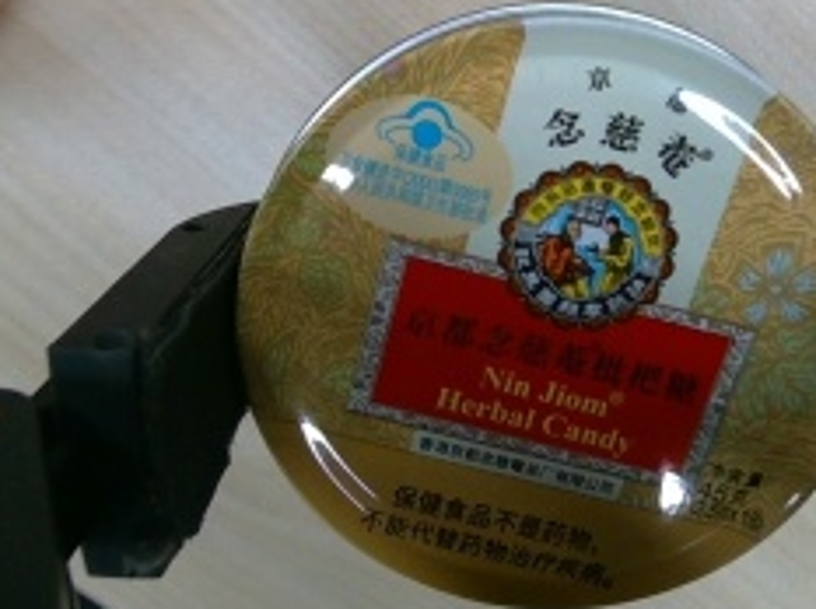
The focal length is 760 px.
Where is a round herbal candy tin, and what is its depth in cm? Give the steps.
Position in the image: (562, 274)
Edges: (337, 529), (775, 91)
Size in pixels = √((775 - 337)² + (529 - 91)²) = 619 px
Real size ≈ 5.9 cm
Depth = focal length · real size / size in pixels = 760 · 5.9 / 619 = 7.2 cm
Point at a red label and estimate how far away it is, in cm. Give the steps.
Position in the image: (600, 393)
Edges: (386, 328), (705, 409)
Size in pixels = √((705 - 386)² + (409 - 328)²) = 329 px
Real size ≈ 3.1 cm
Depth = focal length · real size / size in pixels = 760 · 3.1 / 329 = 7.2 cm
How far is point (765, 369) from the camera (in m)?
0.07
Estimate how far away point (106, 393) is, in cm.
6.1
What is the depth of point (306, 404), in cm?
7.3
